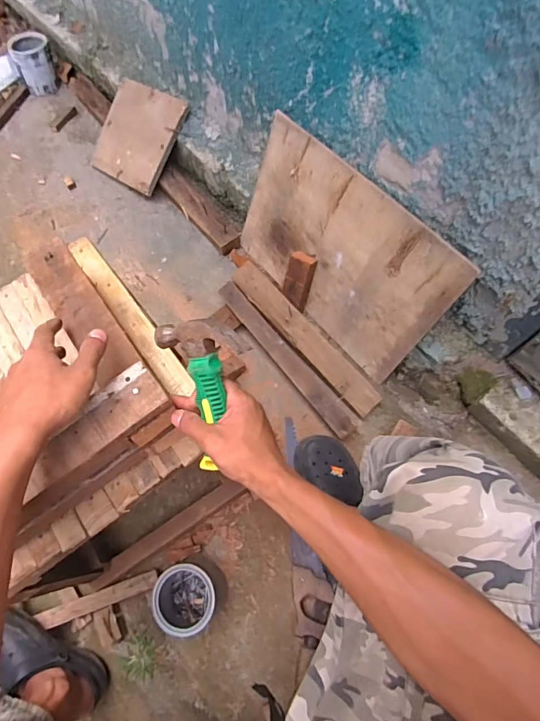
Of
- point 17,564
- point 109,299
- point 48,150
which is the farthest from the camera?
point 48,150

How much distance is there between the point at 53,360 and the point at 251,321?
589 millimetres

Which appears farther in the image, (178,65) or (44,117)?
(44,117)

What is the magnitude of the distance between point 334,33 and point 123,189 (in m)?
0.749

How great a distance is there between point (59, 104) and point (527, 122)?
1.396 metres

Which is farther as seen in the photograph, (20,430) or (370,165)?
(370,165)

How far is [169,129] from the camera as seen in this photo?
112.2 centimetres

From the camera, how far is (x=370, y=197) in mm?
808

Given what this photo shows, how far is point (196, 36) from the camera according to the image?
0.933 metres

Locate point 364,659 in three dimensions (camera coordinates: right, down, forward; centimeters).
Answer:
(9.3, 29.8, 42.6)

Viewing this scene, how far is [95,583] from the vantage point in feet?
2.590

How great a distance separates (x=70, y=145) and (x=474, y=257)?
3.922 ft

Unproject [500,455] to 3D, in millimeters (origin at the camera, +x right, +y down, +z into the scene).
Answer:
(476, 198, 916)

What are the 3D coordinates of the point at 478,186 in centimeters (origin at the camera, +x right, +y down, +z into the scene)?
(29.5, -24.7, 63.7)

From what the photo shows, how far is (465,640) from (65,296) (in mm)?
503

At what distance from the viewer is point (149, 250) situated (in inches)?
44.86

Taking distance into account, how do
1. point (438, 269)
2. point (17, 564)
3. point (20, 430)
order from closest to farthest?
point (20, 430)
point (17, 564)
point (438, 269)

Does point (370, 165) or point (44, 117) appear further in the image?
point (44, 117)

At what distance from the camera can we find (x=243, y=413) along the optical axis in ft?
1.368

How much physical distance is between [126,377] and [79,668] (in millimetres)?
627

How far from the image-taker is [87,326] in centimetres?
47.8

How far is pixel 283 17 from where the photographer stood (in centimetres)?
72.1

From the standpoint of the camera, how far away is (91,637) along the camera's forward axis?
31.63 inches
